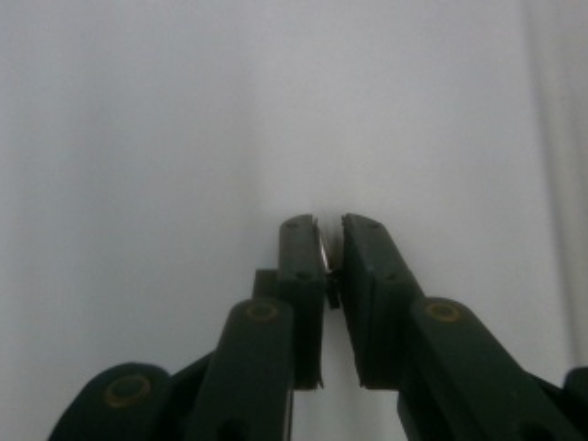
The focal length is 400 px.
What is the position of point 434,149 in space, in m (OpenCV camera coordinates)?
(0.038, -0.019, 0.108)

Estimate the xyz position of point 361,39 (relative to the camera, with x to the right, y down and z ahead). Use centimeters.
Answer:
(1.8, -4.9, 10.9)

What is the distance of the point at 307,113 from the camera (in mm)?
108

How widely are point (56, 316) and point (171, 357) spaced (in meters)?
0.029

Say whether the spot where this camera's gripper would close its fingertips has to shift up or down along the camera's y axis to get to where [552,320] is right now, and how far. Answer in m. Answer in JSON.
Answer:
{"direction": "down", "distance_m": 0.021}

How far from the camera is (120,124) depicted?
0.301ft

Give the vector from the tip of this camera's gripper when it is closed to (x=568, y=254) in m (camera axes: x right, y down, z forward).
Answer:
(0.070, 0.003, 0.000)

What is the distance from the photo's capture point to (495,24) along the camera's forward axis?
4.44 inches

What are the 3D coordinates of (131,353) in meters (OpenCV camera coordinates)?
(-0.038, 0.031, 0.092)

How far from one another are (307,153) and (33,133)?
0.065 meters

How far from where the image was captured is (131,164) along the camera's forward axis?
0.092m

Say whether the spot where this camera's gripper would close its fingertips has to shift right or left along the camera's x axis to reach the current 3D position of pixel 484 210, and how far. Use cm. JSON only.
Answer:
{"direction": "right", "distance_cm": 4.3}

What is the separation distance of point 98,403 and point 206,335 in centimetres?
3.9

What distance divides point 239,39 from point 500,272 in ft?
0.313

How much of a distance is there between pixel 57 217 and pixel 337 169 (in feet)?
0.223

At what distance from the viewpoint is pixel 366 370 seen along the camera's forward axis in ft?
0.248

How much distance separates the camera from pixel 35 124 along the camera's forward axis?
93 mm

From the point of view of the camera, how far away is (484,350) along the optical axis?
0.058m

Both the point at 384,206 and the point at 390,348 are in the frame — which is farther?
the point at 384,206

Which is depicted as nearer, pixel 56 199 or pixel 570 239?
pixel 56 199

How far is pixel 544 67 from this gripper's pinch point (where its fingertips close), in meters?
0.081

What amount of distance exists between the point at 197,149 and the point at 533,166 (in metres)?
0.092

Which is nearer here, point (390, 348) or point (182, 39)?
point (390, 348)

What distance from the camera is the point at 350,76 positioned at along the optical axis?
0.356 ft

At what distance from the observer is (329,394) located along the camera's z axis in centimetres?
11.2
